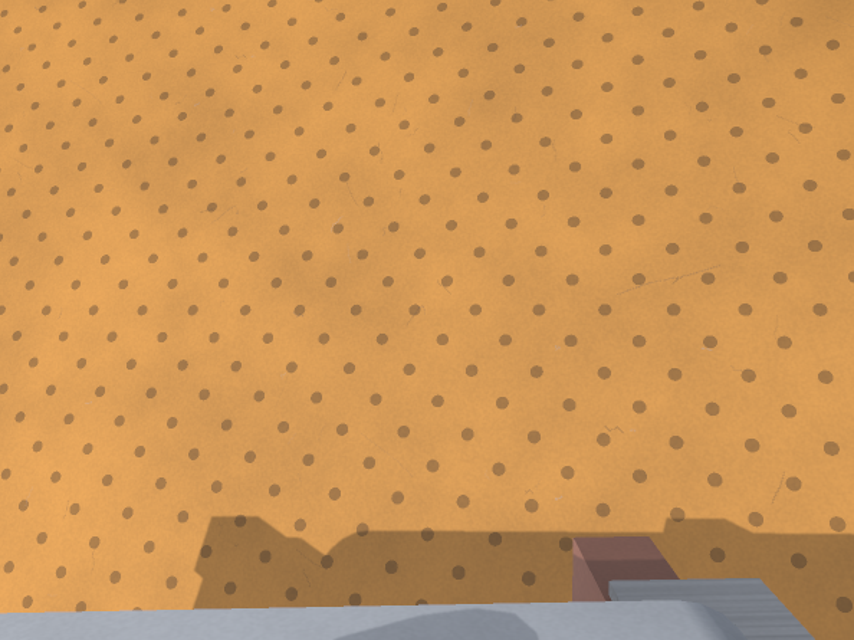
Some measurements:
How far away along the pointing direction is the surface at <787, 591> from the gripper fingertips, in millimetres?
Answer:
21 millimetres
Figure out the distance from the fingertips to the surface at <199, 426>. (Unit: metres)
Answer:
0.082 metres
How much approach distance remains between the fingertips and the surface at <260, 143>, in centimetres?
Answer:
11.7 centimetres
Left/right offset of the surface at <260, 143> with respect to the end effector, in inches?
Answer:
0.7 inches left
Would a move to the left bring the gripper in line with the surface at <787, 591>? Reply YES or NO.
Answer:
NO
